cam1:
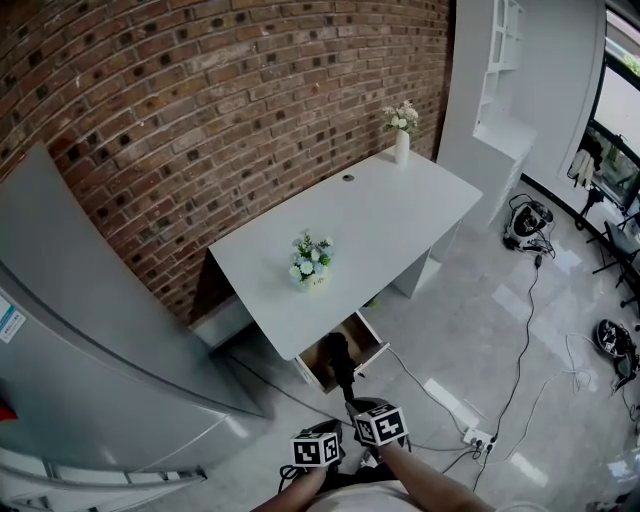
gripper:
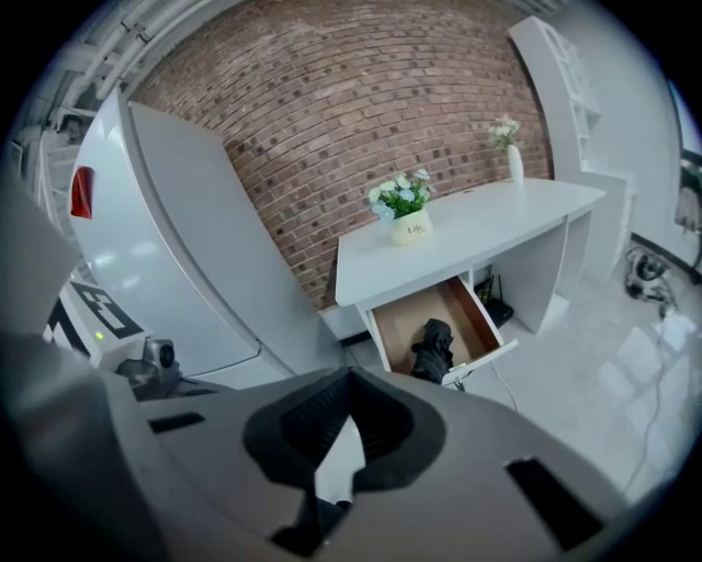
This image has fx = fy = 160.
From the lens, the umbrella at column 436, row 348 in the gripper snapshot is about 30 cm away.
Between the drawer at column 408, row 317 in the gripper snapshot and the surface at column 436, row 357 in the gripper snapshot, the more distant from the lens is the drawer at column 408, row 317 in the gripper snapshot.
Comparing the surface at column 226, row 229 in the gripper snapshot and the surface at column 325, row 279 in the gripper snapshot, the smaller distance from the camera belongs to the surface at column 226, row 229 in the gripper snapshot.
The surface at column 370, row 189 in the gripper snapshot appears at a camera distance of 77 cm.
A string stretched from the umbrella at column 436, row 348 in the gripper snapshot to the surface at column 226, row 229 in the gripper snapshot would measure 68 cm.
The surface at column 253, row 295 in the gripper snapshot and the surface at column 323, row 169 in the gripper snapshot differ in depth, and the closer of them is the surface at column 253, row 295 in the gripper snapshot.
